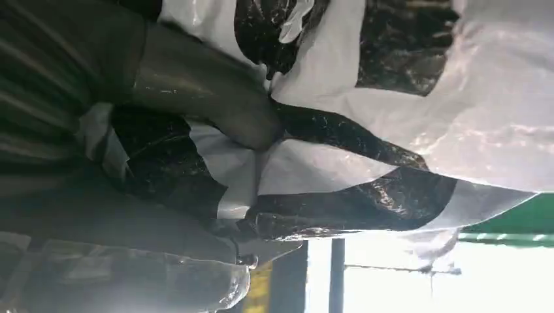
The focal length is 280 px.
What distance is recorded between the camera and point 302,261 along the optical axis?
34.5 cm

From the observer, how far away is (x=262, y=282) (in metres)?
0.325

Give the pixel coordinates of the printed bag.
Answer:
[418,130]
